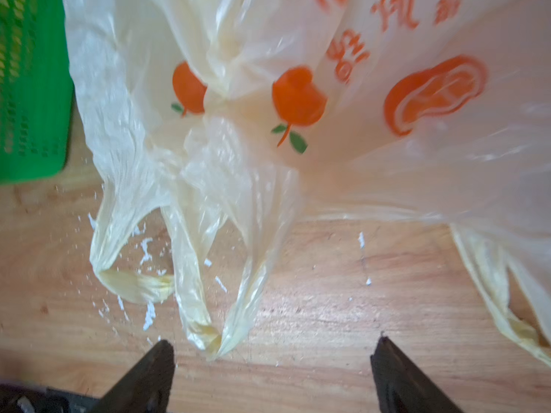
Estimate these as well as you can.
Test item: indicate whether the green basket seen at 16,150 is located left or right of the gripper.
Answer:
Left.
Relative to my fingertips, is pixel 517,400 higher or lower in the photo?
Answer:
Lower.
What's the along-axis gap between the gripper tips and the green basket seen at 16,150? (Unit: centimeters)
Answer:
About 20.2 cm.
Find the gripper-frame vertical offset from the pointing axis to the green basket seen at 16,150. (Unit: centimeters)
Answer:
Up 2.2 cm.
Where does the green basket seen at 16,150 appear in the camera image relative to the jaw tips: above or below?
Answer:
Above.
